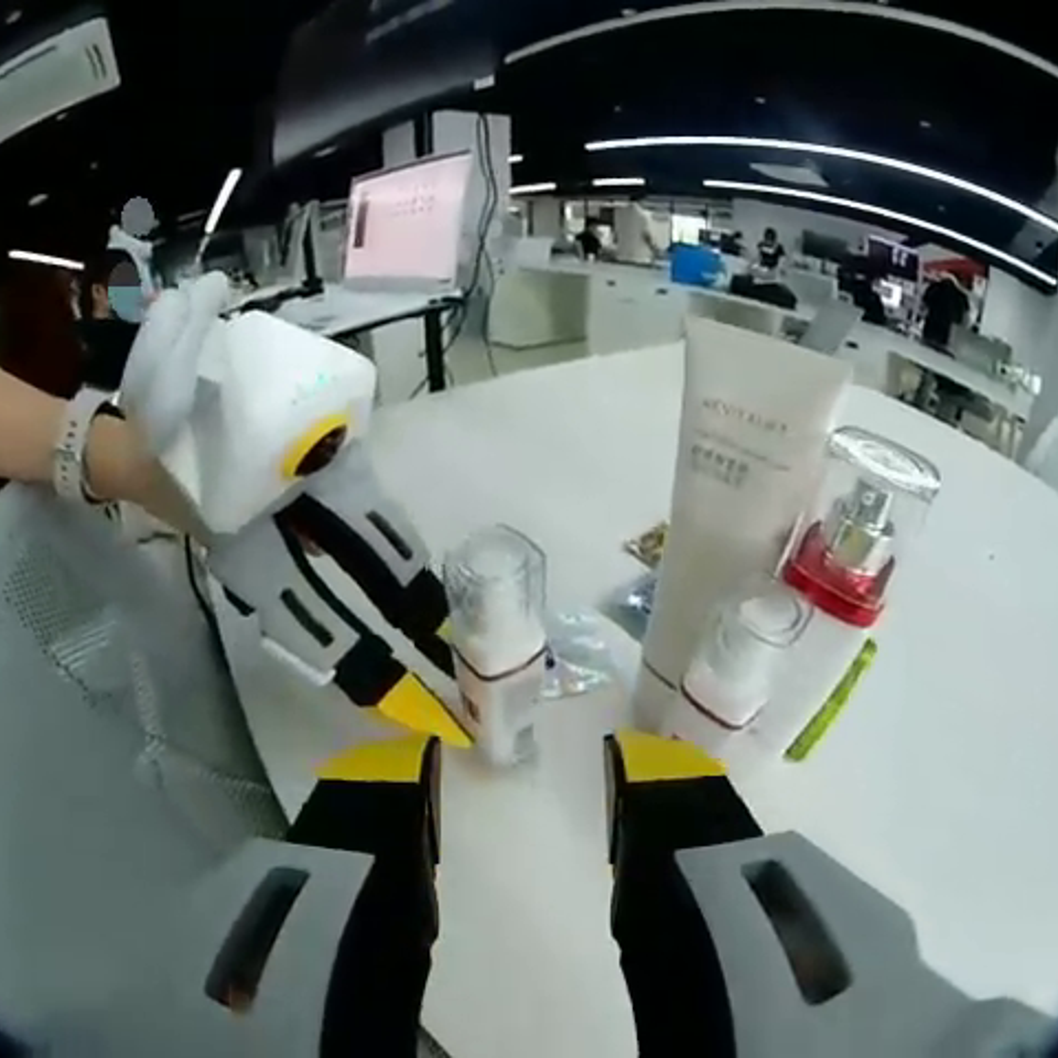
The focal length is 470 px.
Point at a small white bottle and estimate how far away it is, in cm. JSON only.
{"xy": [494, 574], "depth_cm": 13.9}
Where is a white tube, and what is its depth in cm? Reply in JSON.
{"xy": [763, 395], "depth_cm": 13.0}
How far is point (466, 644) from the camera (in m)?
0.155
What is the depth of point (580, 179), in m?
4.166
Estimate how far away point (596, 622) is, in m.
0.283
